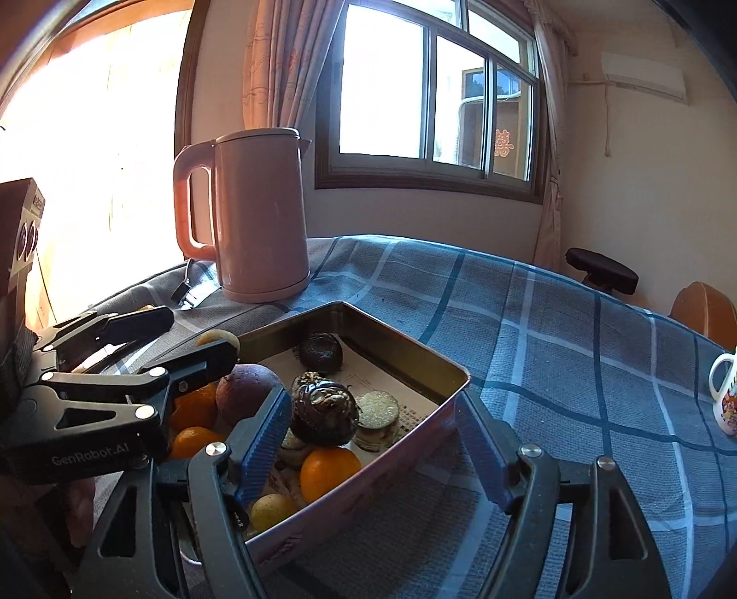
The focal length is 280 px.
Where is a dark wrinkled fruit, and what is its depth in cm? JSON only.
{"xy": [321, 352], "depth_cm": 23.3}
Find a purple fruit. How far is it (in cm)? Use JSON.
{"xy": [242, 391], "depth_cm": 15.5}
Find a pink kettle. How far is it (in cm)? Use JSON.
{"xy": [257, 207], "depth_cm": 31.6}
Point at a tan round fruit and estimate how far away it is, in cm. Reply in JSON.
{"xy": [272, 508], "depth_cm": 11.3}
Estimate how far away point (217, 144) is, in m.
0.268
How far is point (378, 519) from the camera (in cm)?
13.3
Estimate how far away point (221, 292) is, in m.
0.383
